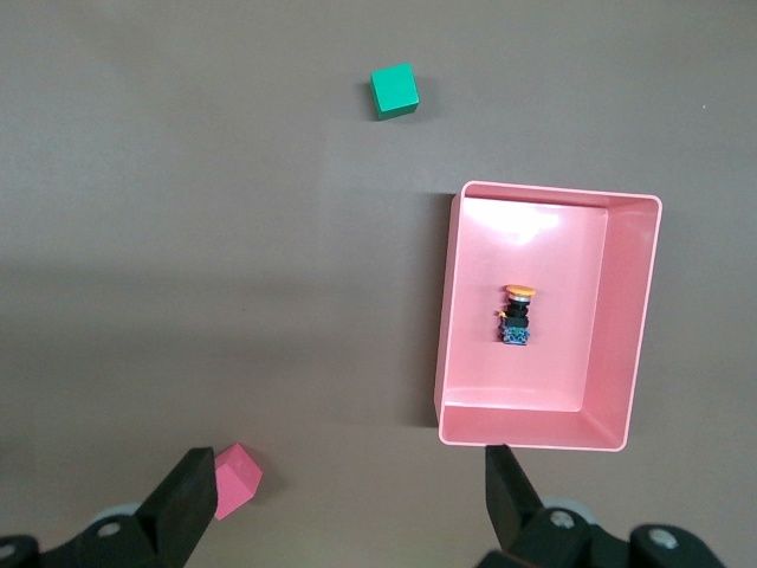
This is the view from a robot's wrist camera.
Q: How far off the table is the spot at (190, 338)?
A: 0.0 in.
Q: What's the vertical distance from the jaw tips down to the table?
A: 18.8 in.
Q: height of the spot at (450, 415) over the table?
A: 0.9 in.
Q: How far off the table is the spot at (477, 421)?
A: 1.3 in.
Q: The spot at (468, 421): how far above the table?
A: 1.4 in.
